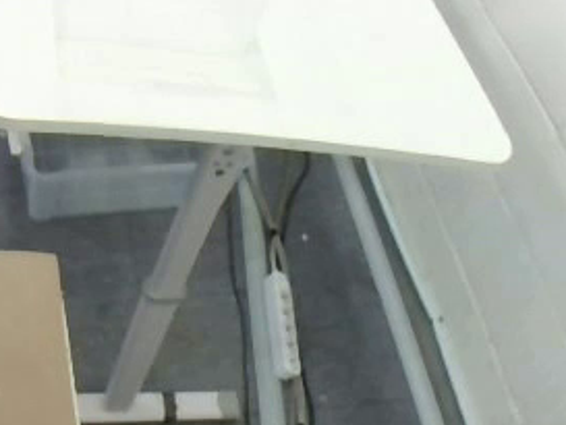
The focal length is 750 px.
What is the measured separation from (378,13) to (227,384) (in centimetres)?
109.0

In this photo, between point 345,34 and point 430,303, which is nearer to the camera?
point 345,34

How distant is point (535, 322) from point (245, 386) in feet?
2.27

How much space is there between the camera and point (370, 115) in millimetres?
692

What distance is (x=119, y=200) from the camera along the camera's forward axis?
5.746 ft

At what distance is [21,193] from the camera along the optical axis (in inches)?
71.44

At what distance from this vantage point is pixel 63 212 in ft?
5.70

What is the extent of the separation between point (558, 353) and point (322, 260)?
0.84m

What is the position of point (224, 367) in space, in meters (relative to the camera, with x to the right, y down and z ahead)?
(-0.137, 0.360, 1.727)

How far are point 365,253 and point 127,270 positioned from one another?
2.433 feet

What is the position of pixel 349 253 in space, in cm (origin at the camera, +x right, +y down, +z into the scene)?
(18.5, 11.4, 210.0)

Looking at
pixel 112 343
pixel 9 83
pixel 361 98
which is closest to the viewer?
pixel 9 83

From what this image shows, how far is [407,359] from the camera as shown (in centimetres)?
187.7

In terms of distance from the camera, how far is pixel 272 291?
70.07 inches

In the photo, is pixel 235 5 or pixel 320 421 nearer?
pixel 235 5

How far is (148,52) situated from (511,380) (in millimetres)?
1108

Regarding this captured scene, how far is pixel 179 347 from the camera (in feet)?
5.64

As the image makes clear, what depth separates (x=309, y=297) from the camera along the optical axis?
1949 millimetres

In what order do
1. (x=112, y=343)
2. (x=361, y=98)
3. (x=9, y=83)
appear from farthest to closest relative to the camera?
1. (x=112, y=343)
2. (x=361, y=98)
3. (x=9, y=83)

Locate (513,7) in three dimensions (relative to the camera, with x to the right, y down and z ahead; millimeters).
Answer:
(474, -442, 1500)

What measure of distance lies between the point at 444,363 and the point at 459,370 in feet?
0.41

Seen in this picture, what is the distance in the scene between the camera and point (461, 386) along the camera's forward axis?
63.85 inches
